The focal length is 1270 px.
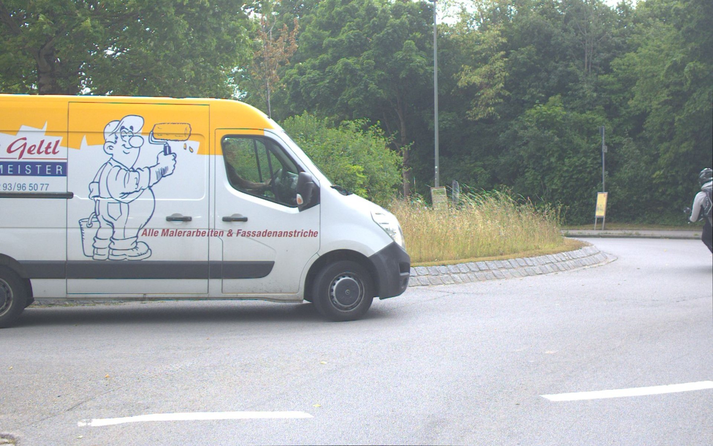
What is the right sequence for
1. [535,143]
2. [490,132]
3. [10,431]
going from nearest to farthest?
[10,431], [535,143], [490,132]

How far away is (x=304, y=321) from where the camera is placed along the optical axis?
13893mm

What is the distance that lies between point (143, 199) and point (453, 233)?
25.8 ft

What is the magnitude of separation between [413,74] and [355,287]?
33268 mm

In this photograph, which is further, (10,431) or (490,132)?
(490,132)

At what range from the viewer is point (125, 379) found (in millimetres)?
9945

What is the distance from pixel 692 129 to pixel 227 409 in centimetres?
3429

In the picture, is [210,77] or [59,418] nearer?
[59,418]

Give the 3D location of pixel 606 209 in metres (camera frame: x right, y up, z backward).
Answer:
(8.59, 0.30, -43.22)

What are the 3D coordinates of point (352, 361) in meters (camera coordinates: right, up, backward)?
(-0.01, -1.21, -10.90)

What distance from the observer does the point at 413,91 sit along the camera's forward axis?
48437mm

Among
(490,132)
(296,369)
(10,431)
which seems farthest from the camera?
(490,132)

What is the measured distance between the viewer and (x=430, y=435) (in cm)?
783

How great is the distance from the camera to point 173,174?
526 inches

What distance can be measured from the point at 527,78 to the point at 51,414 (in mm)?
39613

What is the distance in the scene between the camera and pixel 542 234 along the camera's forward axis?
77.3 ft

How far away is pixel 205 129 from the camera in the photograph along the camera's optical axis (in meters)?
13.5

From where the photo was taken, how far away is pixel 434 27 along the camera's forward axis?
48.0 m

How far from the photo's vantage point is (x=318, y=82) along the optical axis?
47627 millimetres

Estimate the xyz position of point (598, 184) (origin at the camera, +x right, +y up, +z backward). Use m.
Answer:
(8.37, 1.15, -43.51)

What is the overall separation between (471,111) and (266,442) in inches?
1626

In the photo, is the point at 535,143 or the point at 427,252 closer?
the point at 427,252

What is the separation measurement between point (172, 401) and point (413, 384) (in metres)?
1.90
